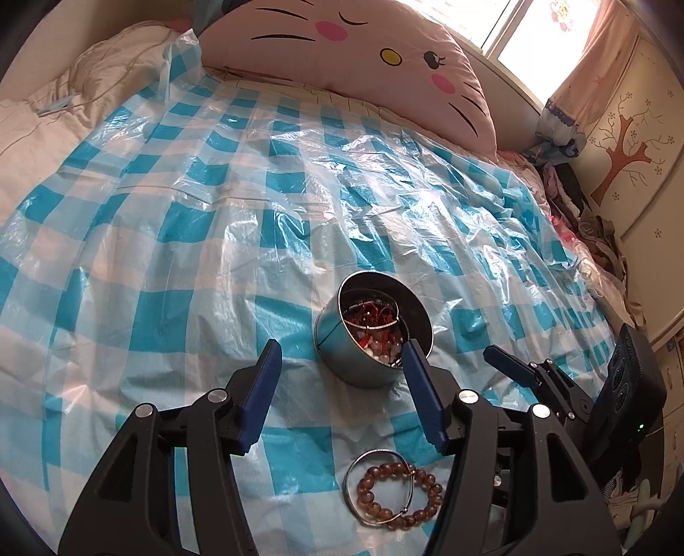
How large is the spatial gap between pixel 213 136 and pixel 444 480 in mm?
553

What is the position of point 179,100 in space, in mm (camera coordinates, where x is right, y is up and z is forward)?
(-336, 374, 381)

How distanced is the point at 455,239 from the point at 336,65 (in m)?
0.63

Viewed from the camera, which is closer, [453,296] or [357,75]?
[453,296]

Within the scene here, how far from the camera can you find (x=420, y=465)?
0.588ft

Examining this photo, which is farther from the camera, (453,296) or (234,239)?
(453,296)

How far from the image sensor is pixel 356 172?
1.424ft

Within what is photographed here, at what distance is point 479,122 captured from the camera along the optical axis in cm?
72.4

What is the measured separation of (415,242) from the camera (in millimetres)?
353

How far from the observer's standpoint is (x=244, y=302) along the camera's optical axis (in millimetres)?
206

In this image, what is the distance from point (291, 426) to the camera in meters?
0.17

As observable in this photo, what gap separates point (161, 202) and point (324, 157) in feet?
0.99

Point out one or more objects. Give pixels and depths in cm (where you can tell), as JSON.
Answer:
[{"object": "big pink cat-face pillow", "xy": [364, 47]}, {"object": "brown bead bracelet", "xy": [400, 492]}, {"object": "round metal tin", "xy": [364, 364], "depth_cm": 19.3}, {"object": "silver bangle", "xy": [376, 458]}]

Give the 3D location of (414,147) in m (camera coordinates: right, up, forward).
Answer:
(0.202, 0.357, 0.637)

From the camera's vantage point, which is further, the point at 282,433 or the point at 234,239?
the point at 234,239

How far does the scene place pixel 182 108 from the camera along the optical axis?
0.38 metres

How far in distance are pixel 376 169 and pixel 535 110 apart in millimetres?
1225

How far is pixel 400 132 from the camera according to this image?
65.2 centimetres
